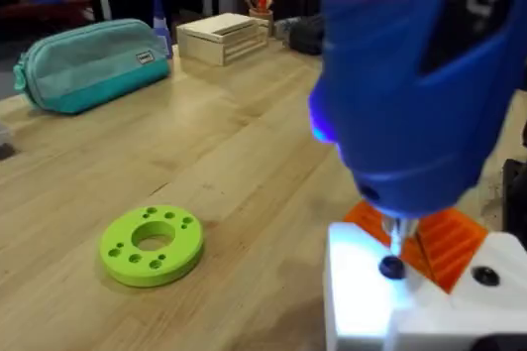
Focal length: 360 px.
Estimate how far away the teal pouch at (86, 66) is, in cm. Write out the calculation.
True size ≈ 24.7 cm
Edges: (17, 90), (161, 42)
Size in pixels = √((161 - 17)² + (90 - 42)²) = 152 px
Distance from the camera = focal length × true size / size in pixels = 360 × 24.7 / 152 = 58.5 cm
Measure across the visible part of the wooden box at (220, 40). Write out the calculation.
True size ≈ 21.7 cm
Edges: (178, 51), (267, 28)
Size in pixels = √((267 - 178)² + (51 - 28)²) = 92 px
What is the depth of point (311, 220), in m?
0.413
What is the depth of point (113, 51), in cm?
56.7
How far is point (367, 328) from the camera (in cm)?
9.3
